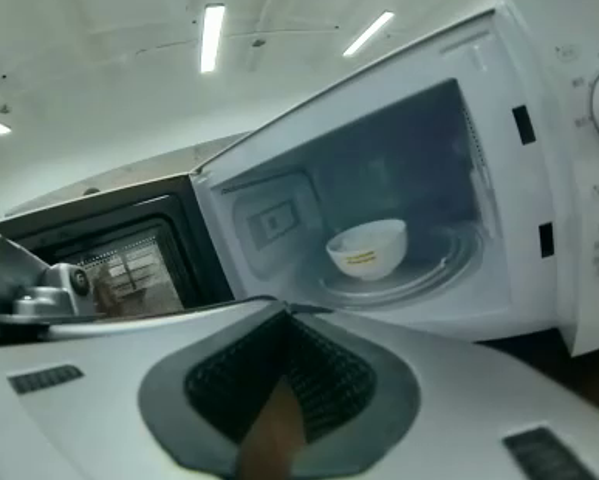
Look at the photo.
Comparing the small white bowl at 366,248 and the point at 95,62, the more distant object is the point at 95,62.
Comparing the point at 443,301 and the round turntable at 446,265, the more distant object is the round turntable at 446,265.
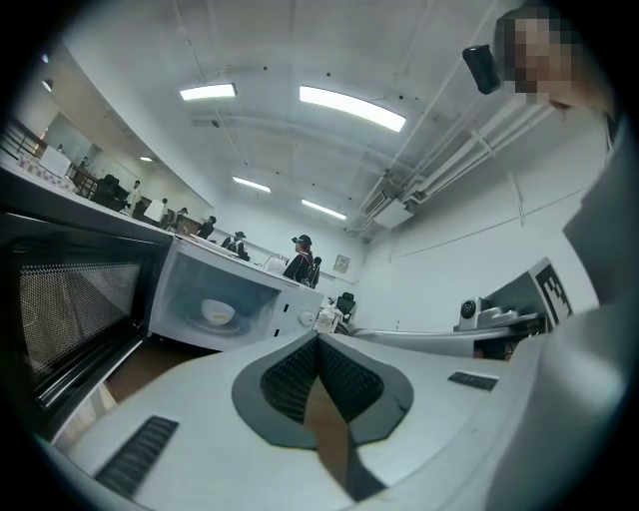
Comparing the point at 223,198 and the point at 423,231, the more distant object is the point at 223,198.
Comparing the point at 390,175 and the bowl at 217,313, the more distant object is the point at 390,175.
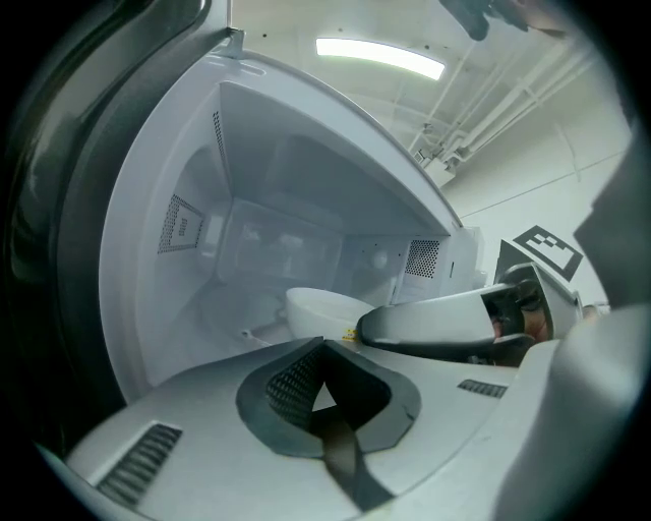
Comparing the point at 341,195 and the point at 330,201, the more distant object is the point at 330,201.
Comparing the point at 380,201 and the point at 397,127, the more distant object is the point at 397,127.
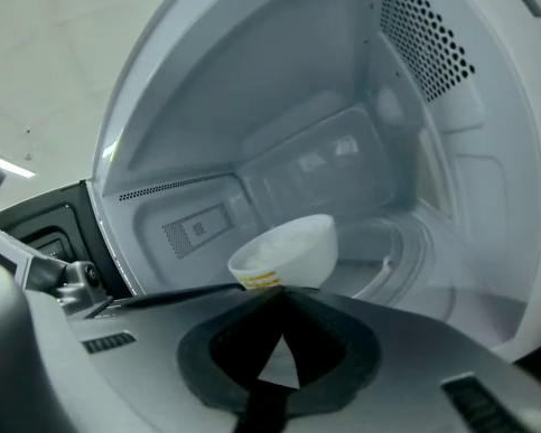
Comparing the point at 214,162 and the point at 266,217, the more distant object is the point at 266,217.
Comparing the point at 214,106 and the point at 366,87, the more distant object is the point at 366,87.
